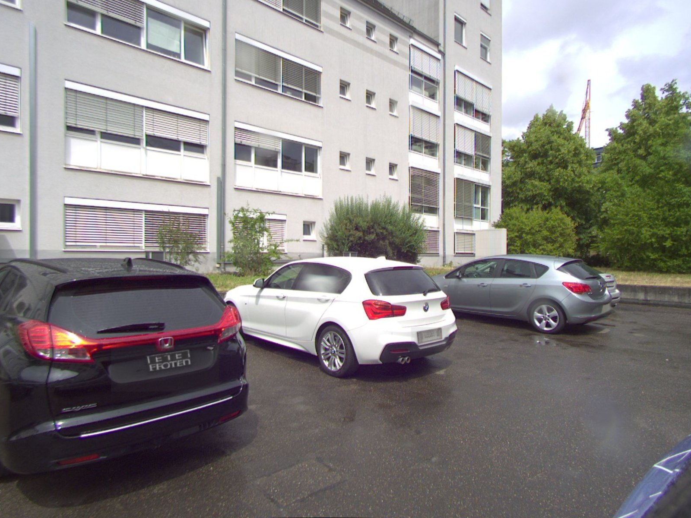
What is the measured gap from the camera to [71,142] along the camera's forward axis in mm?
11517

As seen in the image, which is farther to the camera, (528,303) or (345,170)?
(345,170)

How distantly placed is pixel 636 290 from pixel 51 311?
13777 millimetres

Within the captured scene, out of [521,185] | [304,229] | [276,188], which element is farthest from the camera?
[521,185]

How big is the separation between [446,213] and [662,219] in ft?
31.6

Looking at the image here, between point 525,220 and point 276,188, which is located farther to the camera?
point 525,220

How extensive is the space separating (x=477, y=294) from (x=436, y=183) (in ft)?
51.1

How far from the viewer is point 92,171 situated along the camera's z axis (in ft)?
38.5

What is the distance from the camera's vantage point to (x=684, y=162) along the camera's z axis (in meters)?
19.0

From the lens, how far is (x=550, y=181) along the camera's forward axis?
114 ft

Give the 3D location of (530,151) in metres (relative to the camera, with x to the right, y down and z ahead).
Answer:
(15.34, -8.62, 36.53)

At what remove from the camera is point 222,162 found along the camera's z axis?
14.5 m

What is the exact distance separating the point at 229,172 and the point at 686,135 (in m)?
18.1

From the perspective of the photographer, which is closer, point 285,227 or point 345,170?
point 285,227

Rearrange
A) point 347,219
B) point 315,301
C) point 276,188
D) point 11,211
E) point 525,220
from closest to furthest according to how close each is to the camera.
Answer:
point 315,301 → point 11,211 → point 347,219 → point 276,188 → point 525,220

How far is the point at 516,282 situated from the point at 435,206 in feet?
51.3

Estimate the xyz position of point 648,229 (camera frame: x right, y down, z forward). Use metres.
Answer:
(12.61, -1.17, 18.56)

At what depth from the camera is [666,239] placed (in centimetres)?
1858

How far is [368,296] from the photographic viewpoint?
513 cm

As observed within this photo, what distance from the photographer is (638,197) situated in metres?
19.4

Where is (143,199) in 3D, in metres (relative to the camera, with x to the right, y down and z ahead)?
(-6.17, -1.74, 12.74)

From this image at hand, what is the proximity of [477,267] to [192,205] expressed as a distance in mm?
9153

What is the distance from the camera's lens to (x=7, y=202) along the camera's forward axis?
1051 cm
